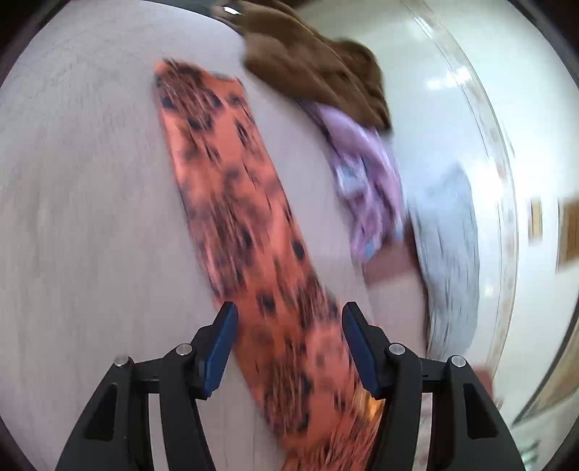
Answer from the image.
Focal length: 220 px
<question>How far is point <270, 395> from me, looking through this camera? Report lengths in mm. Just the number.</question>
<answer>155</answer>
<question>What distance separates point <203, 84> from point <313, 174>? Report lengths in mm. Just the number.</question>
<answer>212</answer>
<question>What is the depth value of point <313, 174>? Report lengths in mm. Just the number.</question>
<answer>329</answer>
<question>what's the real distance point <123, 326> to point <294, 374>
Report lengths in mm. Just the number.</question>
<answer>153</answer>
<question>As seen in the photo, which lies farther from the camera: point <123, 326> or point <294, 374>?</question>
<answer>point <294, 374></answer>
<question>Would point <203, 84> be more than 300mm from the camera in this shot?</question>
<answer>No</answer>
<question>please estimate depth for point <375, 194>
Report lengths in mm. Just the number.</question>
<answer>354</answer>
